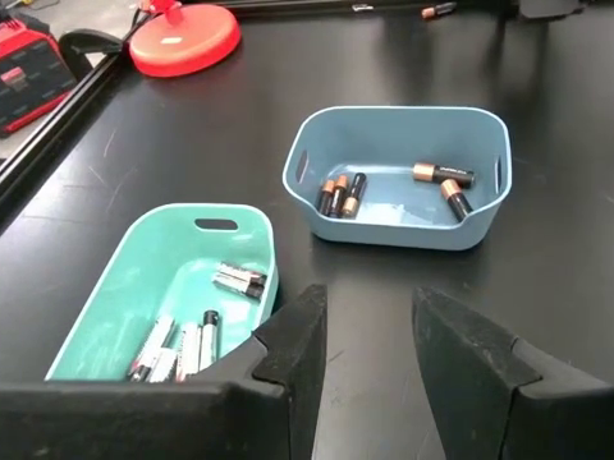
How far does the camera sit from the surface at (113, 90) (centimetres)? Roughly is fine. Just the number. 56
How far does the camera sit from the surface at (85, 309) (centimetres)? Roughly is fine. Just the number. 26
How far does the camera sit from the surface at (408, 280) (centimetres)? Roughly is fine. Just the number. 30
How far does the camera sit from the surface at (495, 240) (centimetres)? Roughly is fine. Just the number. 31
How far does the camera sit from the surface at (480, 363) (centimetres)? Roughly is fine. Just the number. 6
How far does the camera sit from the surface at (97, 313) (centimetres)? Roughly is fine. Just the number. 27
